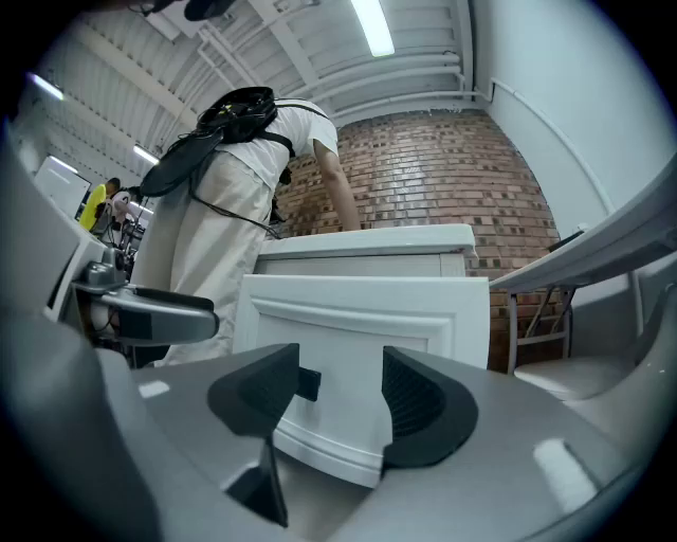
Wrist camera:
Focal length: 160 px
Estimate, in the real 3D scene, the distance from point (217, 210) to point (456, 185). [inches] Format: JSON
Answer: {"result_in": 48.2}
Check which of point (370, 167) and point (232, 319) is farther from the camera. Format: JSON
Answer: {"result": "point (370, 167)"}
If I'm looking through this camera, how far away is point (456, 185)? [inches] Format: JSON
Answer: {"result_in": 32.0}
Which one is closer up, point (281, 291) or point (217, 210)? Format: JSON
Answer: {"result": "point (281, 291)"}
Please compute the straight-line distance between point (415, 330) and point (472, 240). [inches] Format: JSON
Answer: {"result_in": 10.5}
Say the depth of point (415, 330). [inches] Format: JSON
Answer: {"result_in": 4.9}
